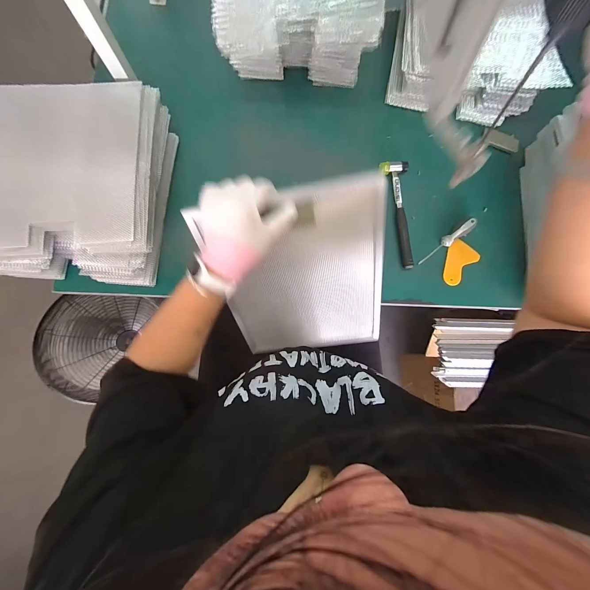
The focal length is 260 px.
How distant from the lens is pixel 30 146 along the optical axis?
0.49 metres

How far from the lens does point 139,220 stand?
455 millimetres

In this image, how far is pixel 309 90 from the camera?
24.51 inches

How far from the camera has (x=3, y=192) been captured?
19.29 inches

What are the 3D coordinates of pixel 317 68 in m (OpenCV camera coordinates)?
(0.051, -0.508, 0.581)

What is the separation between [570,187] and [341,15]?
44.5 centimetres

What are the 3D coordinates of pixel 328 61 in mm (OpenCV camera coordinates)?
(74, -513, 569)

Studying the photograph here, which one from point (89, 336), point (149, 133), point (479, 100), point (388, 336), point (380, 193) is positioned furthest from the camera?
point (388, 336)

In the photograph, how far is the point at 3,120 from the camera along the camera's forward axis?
46.6cm

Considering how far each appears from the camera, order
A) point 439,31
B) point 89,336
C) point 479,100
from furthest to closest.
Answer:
point 89,336 > point 479,100 > point 439,31

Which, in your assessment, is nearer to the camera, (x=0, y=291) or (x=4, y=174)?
(x=4, y=174)

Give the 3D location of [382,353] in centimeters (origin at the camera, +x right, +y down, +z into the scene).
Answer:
(40.6, 27.1, 119.9)

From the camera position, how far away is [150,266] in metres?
0.51

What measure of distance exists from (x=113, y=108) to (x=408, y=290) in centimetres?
73.7

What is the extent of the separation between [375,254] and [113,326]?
3.010 ft

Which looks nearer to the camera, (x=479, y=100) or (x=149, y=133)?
(x=149, y=133)

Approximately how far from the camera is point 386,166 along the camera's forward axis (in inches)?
22.63

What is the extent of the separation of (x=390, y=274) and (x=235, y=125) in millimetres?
535

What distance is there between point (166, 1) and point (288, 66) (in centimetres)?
37.7

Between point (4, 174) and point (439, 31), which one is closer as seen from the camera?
point (439, 31)

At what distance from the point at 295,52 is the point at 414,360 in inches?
37.54

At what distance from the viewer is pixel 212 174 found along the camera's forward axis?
2.109 ft

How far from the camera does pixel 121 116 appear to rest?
0.50 m
